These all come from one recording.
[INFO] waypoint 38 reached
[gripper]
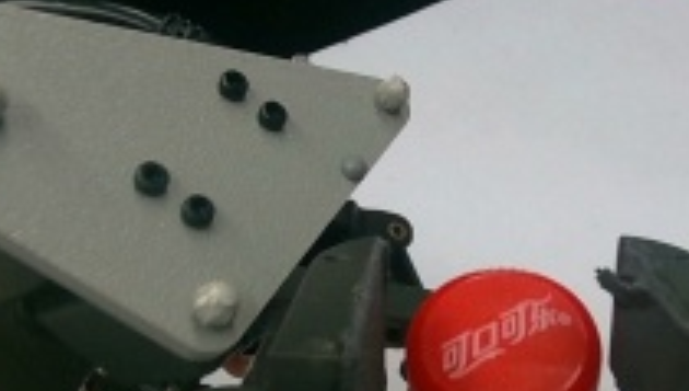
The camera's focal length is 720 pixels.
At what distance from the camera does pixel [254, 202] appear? 104 mm.
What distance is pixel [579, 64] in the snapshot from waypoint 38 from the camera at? 466 mm.
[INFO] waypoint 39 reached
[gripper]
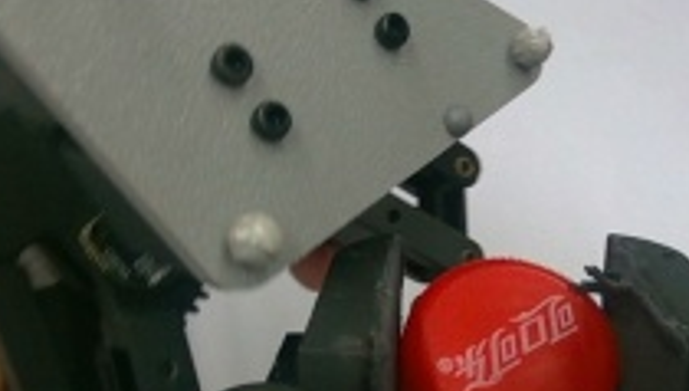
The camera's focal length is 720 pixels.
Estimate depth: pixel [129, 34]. 64 mm.
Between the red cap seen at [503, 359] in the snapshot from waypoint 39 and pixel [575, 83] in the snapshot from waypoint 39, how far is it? 314 mm.
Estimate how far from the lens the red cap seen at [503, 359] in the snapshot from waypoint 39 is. 104 mm.
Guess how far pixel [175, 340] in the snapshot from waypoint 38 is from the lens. 92 mm.
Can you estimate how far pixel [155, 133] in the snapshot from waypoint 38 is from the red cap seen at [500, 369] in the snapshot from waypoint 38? 61 mm.
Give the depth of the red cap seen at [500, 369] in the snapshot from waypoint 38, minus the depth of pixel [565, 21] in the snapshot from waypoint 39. -309 mm.
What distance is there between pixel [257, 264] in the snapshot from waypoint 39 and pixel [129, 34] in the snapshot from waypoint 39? 22 mm.
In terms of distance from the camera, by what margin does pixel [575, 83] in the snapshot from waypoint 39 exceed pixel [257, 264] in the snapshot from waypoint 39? 322 mm.
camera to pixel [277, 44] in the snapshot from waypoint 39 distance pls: 69 mm.
